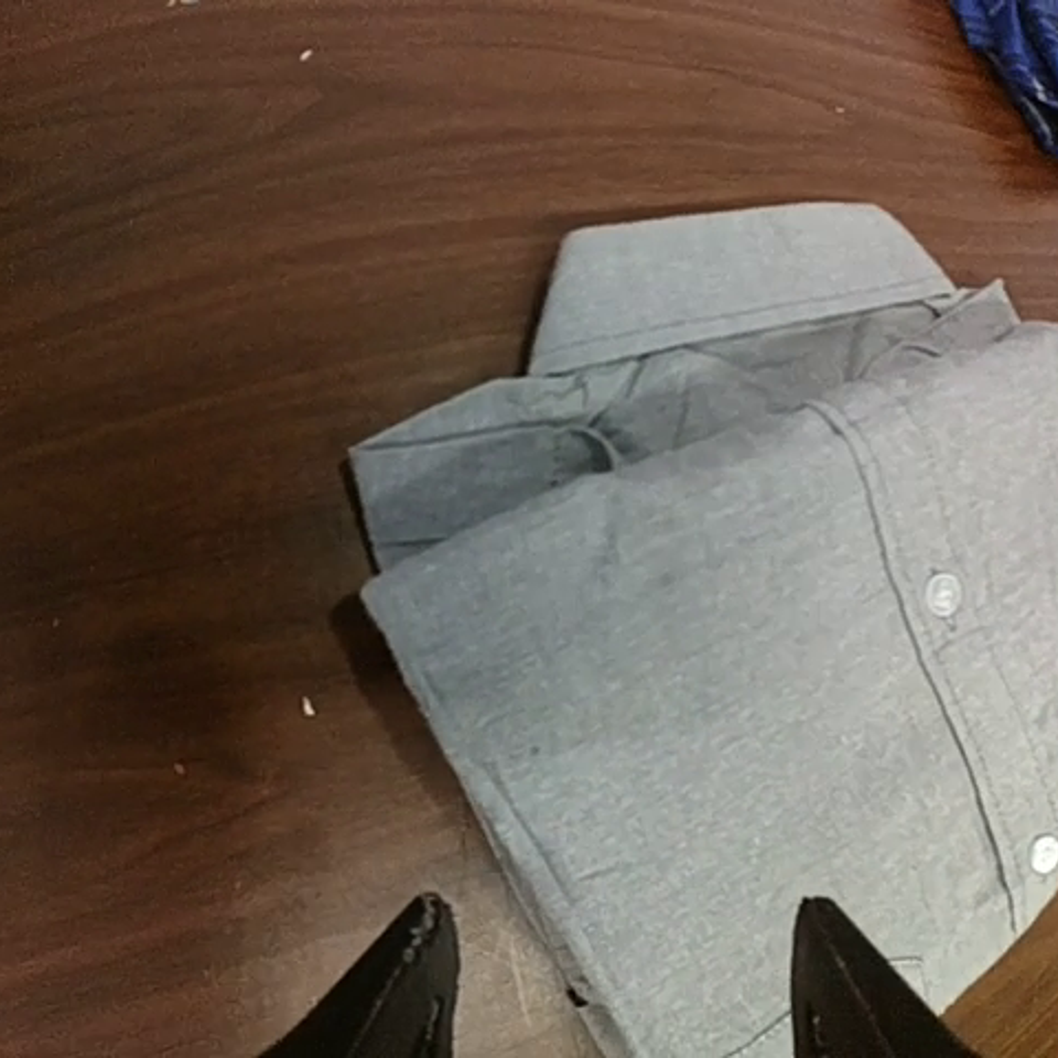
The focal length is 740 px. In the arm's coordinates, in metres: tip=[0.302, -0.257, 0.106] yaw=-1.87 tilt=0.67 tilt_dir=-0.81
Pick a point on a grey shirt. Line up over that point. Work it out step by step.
Grey shirt: pixel (776, 600)
Going straight down, the gripper lands at: (516, 835)
Error right in the image ≈ 0.063 m
Error up in the image ≈ 0.054 m
Image right, in the arm's axes = (cos(yaw), sin(yaw)) = (cos(-1.87), sin(-1.87)) = (-0.295, -0.956)
Image up, in the arm's axes = (-sin(yaw), cos(yaw)) = (0.956, -0.295)
Move = error right * image right + error up * image up = 0.063 * (-0.295, -0.956) + 0.054 * (0.956, -0.295) = (0.033, -0.076) m
New position = tip + move = (0.302, -0.257) + (0.033, -0.076) = (0.335, -0.333) m
Distance to move = sqrt(0.033^2 + (-0.076)^2) = 0.083 m
Lined up before moving (within 0.02 m)? 0.083 >= 0.02, so no
